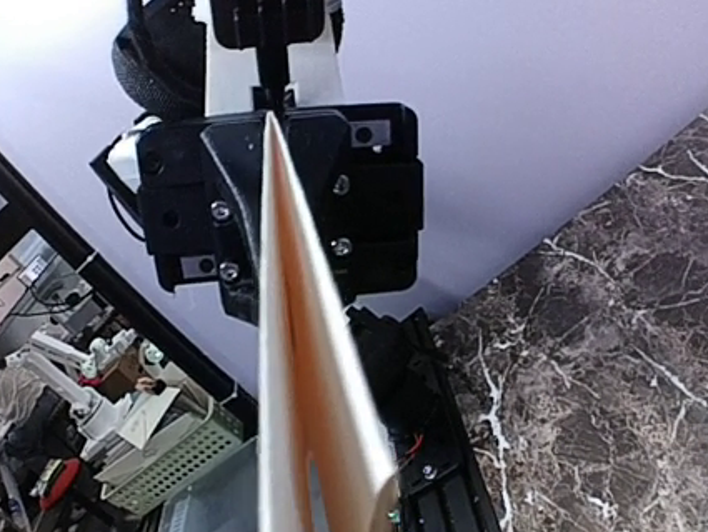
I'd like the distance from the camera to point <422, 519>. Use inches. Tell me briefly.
Roughly 19.3 in from the viewpoint.
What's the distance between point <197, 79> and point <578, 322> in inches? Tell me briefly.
Close to 17.8 in.
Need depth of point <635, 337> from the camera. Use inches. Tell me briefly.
Approximately 18.8 in.
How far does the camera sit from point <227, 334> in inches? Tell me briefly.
Roughly 31.1 in.
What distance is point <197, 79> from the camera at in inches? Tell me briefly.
Point <197, 79> sits about 9.4 in away.
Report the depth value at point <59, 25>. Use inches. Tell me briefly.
Maybe 23.7 in.
